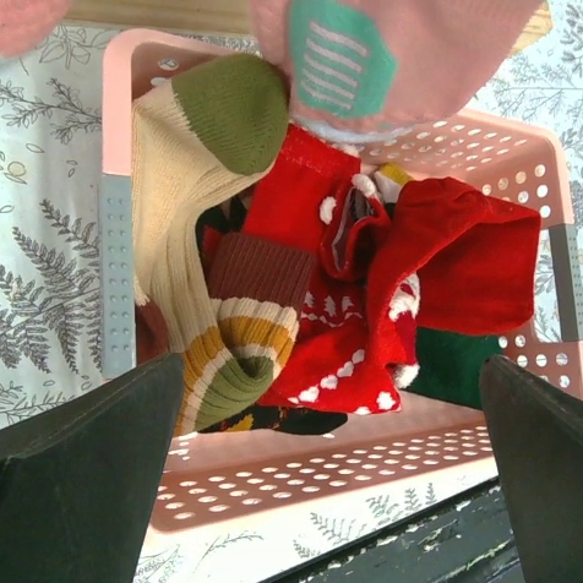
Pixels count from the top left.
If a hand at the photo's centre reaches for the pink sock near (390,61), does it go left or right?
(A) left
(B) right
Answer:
(B) right
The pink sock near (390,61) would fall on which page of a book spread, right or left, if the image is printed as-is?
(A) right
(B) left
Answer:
(A) right
